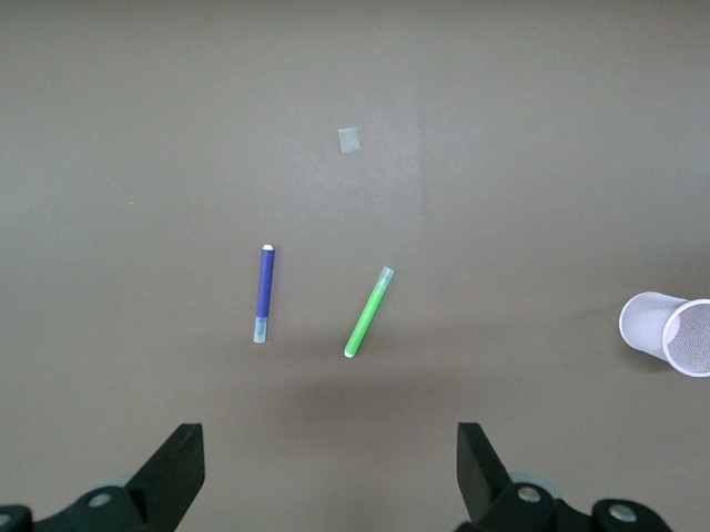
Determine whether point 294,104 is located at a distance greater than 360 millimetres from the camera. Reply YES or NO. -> YES
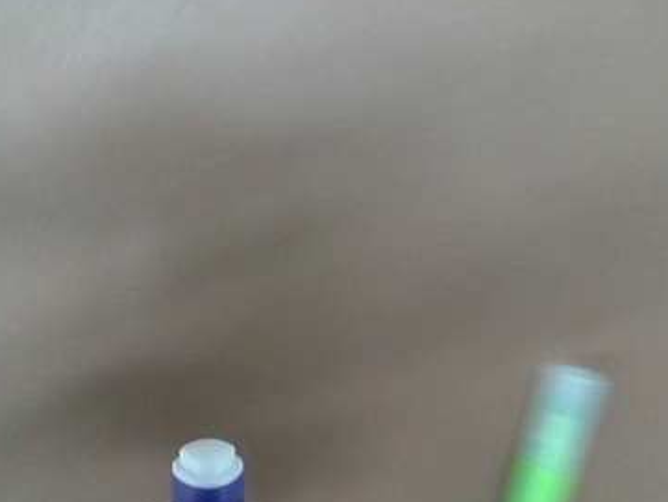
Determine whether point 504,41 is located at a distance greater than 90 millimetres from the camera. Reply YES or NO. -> YES
